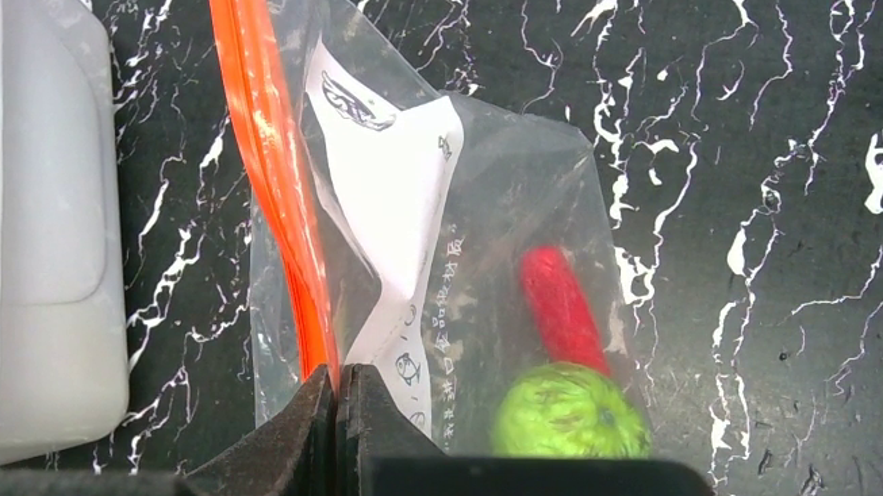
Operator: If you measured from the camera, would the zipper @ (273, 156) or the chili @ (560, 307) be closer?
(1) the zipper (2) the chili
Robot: (1) the zipper
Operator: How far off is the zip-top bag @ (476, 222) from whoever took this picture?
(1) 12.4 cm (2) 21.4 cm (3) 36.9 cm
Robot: (3) 36.9 cm
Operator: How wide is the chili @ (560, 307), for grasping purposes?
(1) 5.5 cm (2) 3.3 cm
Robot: (2) 3.3 cm
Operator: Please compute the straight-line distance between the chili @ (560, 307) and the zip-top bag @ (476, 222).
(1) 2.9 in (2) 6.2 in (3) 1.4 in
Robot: (1) 2.9 in
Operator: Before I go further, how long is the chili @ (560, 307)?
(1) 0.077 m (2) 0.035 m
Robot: (1) 0.077 m
